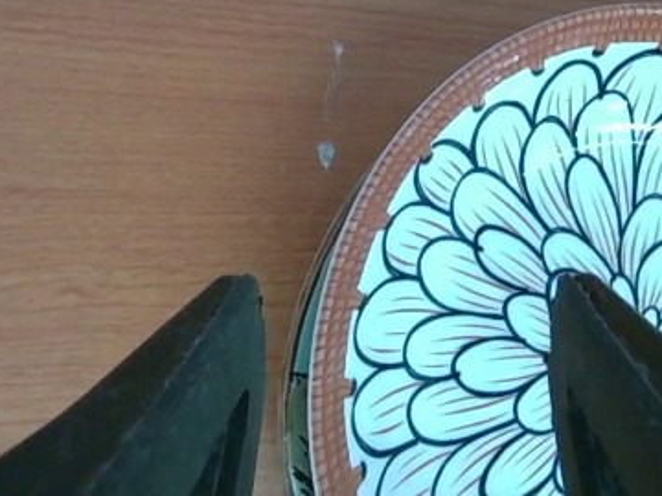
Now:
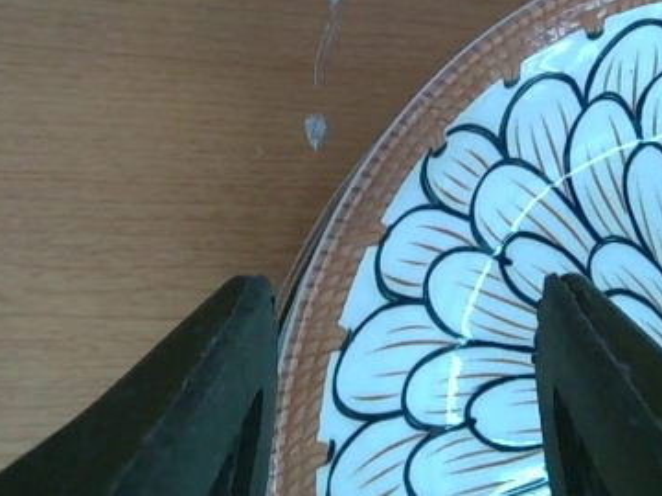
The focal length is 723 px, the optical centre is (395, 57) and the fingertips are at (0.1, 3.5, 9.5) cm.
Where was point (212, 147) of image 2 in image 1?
[246, 169]
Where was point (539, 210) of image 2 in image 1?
[502, 207]
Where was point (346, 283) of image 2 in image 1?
[363, 257]
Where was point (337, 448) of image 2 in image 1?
[357, 385]
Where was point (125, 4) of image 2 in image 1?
[176, 58]
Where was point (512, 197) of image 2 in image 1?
[481, 198]
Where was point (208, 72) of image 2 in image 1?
[242, 110]
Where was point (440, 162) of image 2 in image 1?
[428, 168]
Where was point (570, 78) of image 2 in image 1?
[522, 105]
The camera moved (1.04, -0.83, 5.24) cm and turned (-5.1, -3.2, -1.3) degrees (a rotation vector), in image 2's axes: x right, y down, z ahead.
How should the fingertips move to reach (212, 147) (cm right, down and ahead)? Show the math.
In image 1: (246, 169)
Lens distortion: small
Corrected for the turn = (246, 169) rotated by (5.1, 3.2, 1.3) degrees = (287, 100)
Parallax in x = 287 − 212 = 75 px
Pixels from centre = 287 − 395 = -108 px
Depth = (focal length × move right − pixels from centre × move ahead) / parallax = (723 × 1.04 − (-108) × 5.24) / 75 = (751.92 − (-565.92)) / 75 = 1317.84 / 75 = 17.6 cm
Right of the camera = (x − centre x) × depth / focal length = (212 − 395) × 17.6 / 723 = -4.5 cm
Down from the camera = (y − centre y) × depth / focal length = (147 − 57) × 17.6 / 723 = 2.2 cm
Offset = (right, down, depth) − fingertips = (-4.5, 2.2, 17.6) − (0.1, 3.5, 9.5) = (-4.6, -1.3, 8.1) cm
Between the fingers? no
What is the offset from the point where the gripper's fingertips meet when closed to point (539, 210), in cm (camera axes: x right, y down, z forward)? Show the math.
In image 1: (502, 207)
Lens distortion: small
Corrected for the turn = (502, 207) rotated by (5.1, 3.2, 1.3) degrees = (539, 145)
Parallax in y = 145 − 210 = -65 px
Pixels from centre = 145 − 57 = 88 px
Depth = (focal length × move down − pixels from centre × move ahead) / parallax = (723 × (-0.83) − 88 × 5.24) / (-65) = (-600.09 − 461.12) / (-65) = -1061.21 / (-65) = 16.3 cm
Right of the camera = (x − centre x) × depth / focal length = (539 − 395) × 16.3 / 723 = 3.2 cm
Down from the camera = (y − centre y) × depth / focal length = (210 − 57) × 16.3 / 723 = 3.4 cm
Offset = (right, down, depth) − fingertips = (3.2, 3.4, 16.3) − (0.1, 3.5, 9.5) = (3.1, -0.1, 6.8) cm
Between the fingers? no
